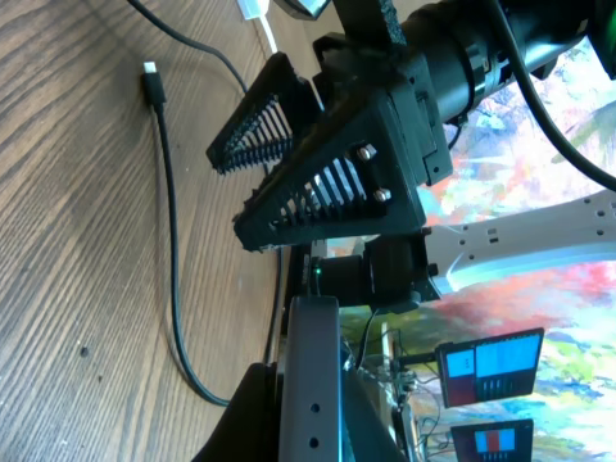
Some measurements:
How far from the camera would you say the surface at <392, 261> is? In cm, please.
From the viewpoint of this photo, the surface at <392, 261> is 45.8 cm away.
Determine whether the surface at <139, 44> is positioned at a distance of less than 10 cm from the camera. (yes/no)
no
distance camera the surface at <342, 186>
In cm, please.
From where the picture was taken, the surface at <342, 186> is about 17.4 cm away.
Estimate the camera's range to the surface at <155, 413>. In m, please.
The surface at <155, 413> lies at roughly 0.240 m from the camera.
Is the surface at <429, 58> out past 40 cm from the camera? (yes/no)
no
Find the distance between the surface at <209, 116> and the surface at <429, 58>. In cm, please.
From the surface at <209, 116> to the surface at <429, 58> it is 21.6 cm.
